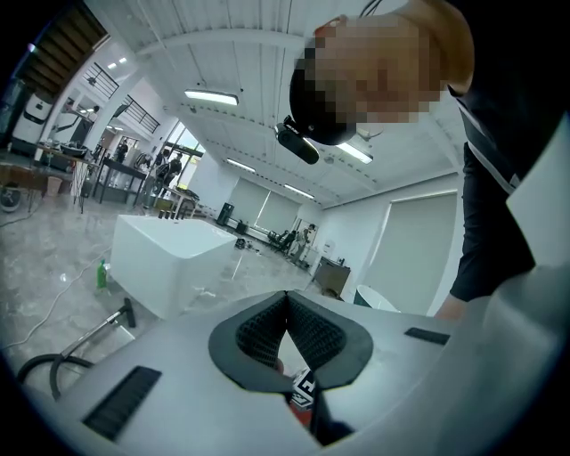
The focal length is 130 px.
Q1. depth from camera for the spot at [259, 254]
A1. 13.8 ft.

Q2. What is the true 3D distance from the spot at [365, 259] to the spot at [275, 234]?
A2. 11.6 ft.

Q3. Order the spot at [229, 268] and the spot at [176, 236] by distance to the camera: which is closest?
A3. The spot at [176, 236].

Q4. I'd like the distance from the camera to the spot at [275, 234].
A4. 18.0 ft.

